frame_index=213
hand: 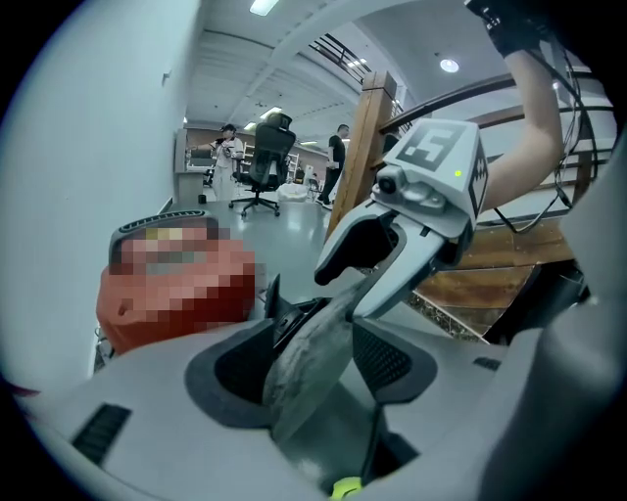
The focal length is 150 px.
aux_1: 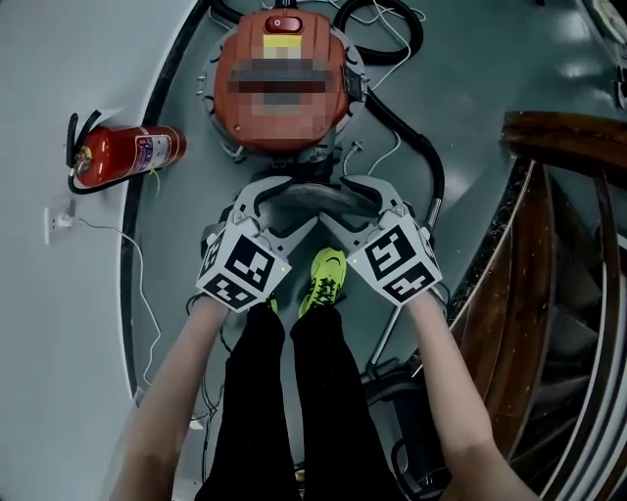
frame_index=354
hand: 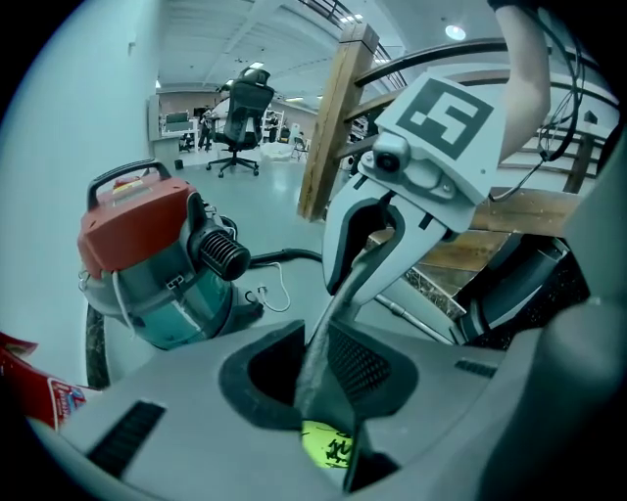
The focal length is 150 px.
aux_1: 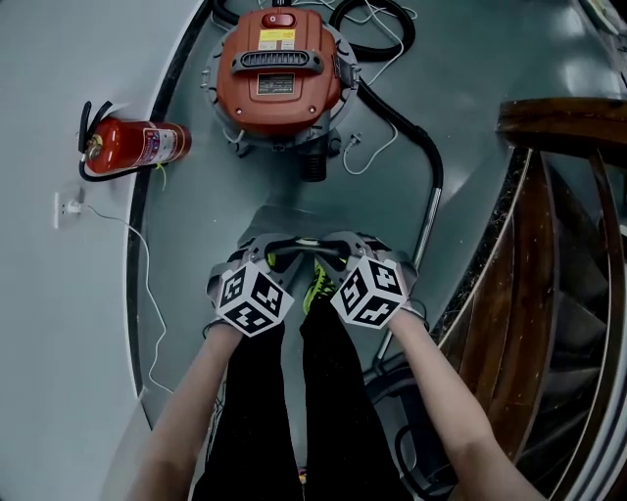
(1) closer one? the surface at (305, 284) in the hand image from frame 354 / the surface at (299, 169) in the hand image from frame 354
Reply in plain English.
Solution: The closer one is the surface at (305, 284) in the hand image from frame 354.
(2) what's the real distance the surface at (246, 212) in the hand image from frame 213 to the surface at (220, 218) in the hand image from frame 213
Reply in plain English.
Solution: Approximately 38.1 centimetres.
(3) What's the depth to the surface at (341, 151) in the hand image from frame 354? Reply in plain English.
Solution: I'd estimate 74.0 centimetres.
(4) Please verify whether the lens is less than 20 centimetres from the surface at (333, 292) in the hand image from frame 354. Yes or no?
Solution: yes
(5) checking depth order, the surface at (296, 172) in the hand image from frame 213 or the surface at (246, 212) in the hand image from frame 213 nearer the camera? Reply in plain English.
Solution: The surface at (246, 212) in the hand image from frame 213, it seems.
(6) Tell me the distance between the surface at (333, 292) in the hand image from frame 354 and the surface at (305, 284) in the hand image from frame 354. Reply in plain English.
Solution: Roughly 50.2 centimetres.
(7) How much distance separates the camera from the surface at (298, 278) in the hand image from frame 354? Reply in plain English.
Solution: 63.3 centimetres from the camera.
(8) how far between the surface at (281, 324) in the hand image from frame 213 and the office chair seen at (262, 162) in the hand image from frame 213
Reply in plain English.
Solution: Approximately 172.9 centimetres.
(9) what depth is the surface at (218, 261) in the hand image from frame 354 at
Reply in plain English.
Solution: I'd estimate 15.9 centimetres.
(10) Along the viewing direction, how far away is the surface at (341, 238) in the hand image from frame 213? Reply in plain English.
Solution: Estimated at 15.4 centimetres.
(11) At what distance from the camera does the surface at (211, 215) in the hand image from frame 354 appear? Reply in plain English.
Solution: It's about 25.8 centimetres away.
